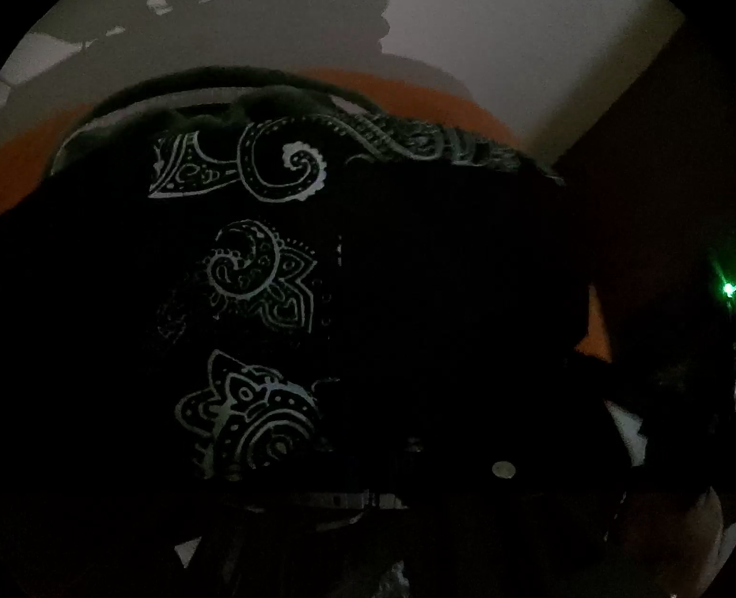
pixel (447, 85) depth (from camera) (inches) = 18.2
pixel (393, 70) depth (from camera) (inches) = 16.6
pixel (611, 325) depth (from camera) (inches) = 19.9
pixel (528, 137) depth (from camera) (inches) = 23.2
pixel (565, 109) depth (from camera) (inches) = 19.2
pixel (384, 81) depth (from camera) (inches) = 13.2
